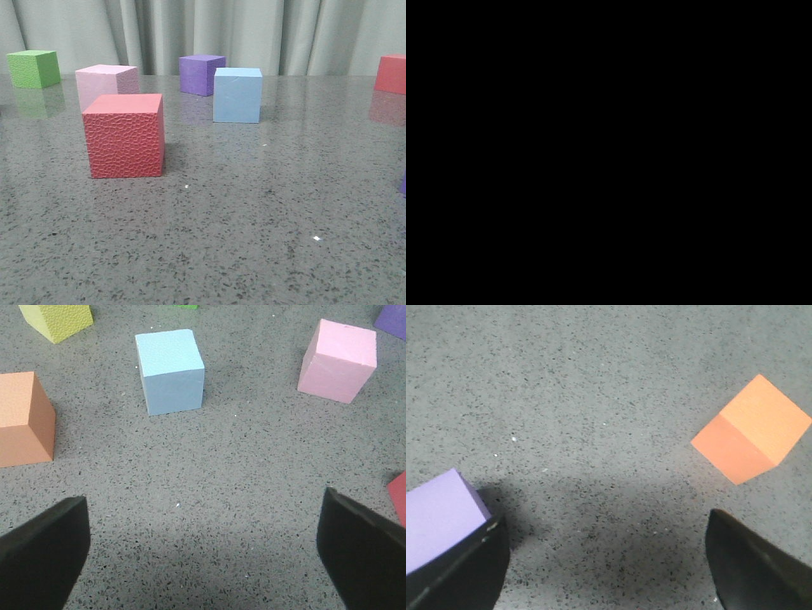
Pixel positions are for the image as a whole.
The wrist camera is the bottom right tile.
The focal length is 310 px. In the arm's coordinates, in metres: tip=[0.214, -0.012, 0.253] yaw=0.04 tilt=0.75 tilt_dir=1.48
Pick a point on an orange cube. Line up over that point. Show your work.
Orange cube: pixel (752, 429)
Where the gripper would land: (593, 558)
Gap right in the image ~ 0.123 m
Gap up in the image ~ 0.093 m
Image right, in the arm's axes = (cos(yaw), sin(yaw)) = (cos(0.04), sin(0.04)) = (0.999, 0.040)
Image up, in the arm's axes = (-sin(yaw), cos(yaw)) = (-0.040, 0.999)
Move = gap right * image right + gap up * image up = 0.123 * (0.999, 0.040) + 0.093 * (-0.040, 0.999) = (0.119, 0.098) m
New position = tip + move = (0.214, -0.012) + (0.119, 0.098) = (0.333, 0.086) m
Distance to move = sqrt(0.119**2 + 0.098**2) = 0.154 m
Lined up before moving (within 0.02 m)? 0.154 >= 0.02, so no
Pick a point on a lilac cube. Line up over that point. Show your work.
Lilac cube: pixel (441, 515)
Where the gripper would land: (593, 558)
Gap right in the image ~ -0.096 m
Gap up in the image ~ 0.023 m
Image right, in the arm's axes = (cos(yaw), sin(yaw)) = (cos(0.04), sin(0.04)) = (0.999, 0.040)
Image up, in the arm's axes = (-sin(yaw), cos(yaw)) = (-0.040, 0.999)
Move = gap right * image right + gap up * image up = -0.096 * (0.999, 0.040) + 0.023 * (-0.040, 0.999) = (-0.097, 0.019) m
New position = tip + move = (0.214, -0.012) + (-0.097, 0.019) = (0.117, 0.007) m
Distance to move = sqrt((-0.097)**2 + 0.019**2) = 0.099 m
Lined up before moving (within 0.02 m)? 0.099 >= 0.02, so no
